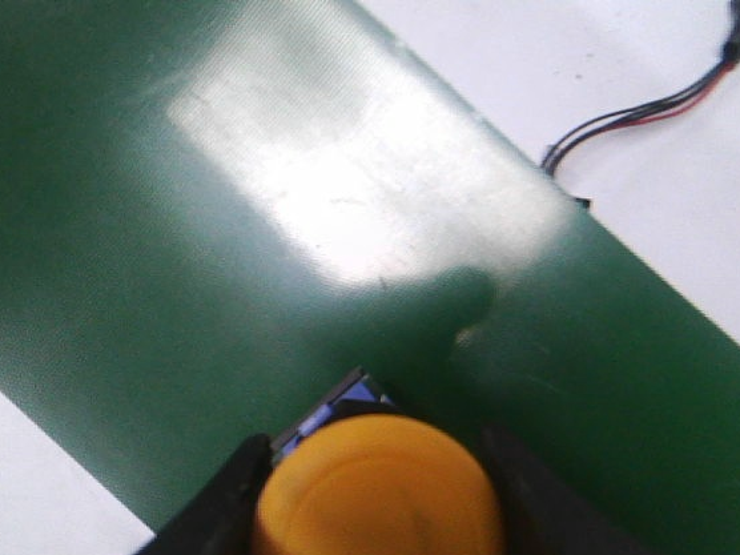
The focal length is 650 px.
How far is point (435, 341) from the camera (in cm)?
17.5
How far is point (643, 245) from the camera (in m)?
0.243
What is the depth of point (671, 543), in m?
0.174
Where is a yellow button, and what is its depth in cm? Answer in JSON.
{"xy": [378, 538], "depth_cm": 8.9}
